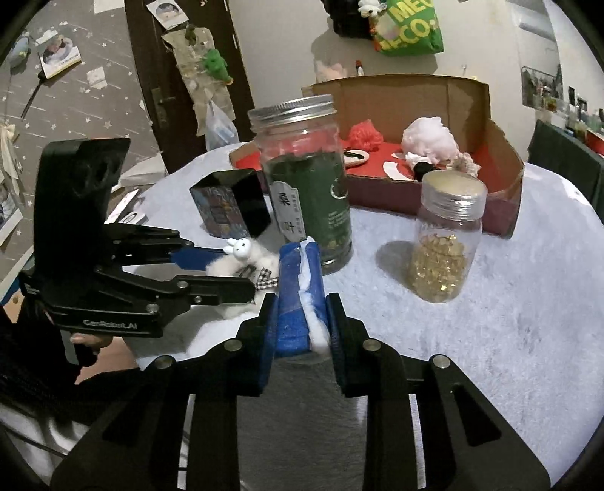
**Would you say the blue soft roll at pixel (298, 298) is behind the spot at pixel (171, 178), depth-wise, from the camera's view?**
No

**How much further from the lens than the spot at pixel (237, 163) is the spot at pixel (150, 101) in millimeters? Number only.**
561

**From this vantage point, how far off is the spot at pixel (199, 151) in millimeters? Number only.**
1247

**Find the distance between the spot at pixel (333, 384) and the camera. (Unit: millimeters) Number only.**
109

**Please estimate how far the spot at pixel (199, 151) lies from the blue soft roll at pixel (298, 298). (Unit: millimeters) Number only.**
1406

